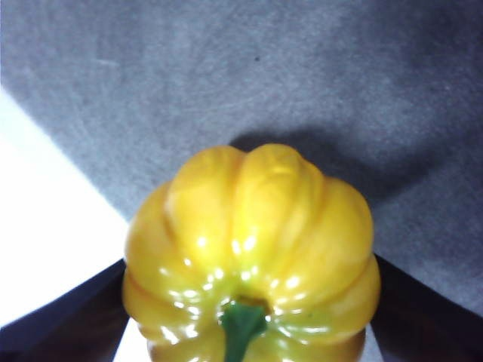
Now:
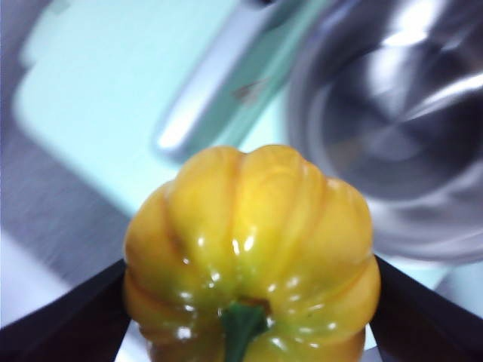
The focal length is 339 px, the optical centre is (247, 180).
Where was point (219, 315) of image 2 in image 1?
moved
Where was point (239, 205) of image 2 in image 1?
moved
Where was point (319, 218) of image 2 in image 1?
moved
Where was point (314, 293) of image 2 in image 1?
moved
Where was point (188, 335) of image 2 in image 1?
moved
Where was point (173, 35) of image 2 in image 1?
out of view
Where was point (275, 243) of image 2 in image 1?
moved
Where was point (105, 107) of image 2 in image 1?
out of view
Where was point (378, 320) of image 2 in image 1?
on the gripper
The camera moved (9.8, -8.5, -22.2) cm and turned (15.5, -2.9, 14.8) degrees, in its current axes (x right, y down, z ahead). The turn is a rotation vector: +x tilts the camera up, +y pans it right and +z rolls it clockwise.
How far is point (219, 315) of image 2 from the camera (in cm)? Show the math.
Match in image 1: it moved, so can't triangulate
Depth by eye ≈ 7.8 cm
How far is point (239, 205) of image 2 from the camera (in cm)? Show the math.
Match in image 1: it moved, so can't triangulate
Depth by eye ≈ 8.0 cm
